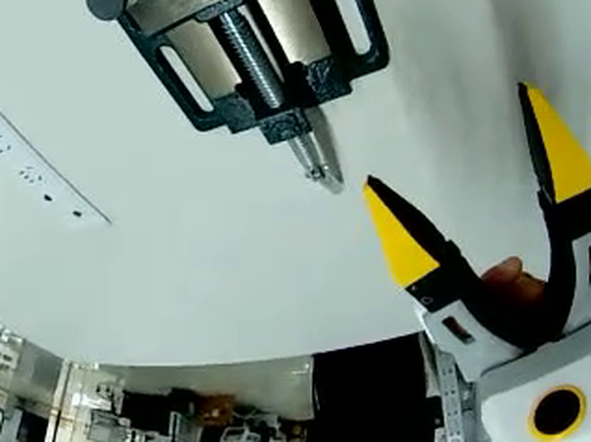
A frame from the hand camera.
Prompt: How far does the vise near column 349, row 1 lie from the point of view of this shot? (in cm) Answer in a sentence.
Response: The depth is 19.4 cm.

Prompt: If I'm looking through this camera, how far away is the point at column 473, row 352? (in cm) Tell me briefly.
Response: About 18.3 cm from the camera.

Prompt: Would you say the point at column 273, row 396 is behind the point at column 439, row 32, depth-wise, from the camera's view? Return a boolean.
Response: True

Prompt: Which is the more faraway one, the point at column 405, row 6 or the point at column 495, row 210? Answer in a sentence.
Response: The point at column 495, row 210 is deeper.

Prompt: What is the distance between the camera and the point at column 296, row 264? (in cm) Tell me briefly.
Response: 42.0 cm or so.

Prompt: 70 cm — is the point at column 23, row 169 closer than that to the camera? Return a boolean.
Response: True

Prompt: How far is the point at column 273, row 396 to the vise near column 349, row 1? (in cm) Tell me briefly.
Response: 460.6 cm

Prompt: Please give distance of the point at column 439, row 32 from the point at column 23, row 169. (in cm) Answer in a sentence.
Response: I'd say 36.0 cm.

